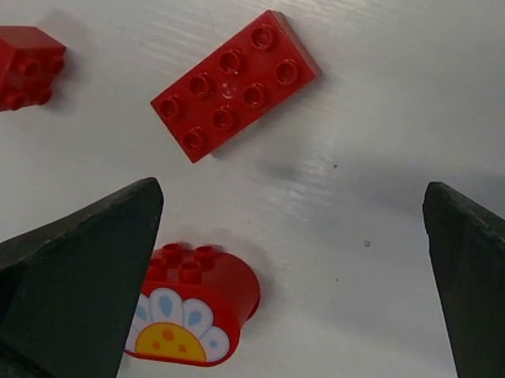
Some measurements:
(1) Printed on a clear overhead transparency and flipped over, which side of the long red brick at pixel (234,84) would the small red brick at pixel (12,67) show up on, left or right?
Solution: Right
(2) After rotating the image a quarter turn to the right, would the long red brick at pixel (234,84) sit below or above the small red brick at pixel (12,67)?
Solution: Below
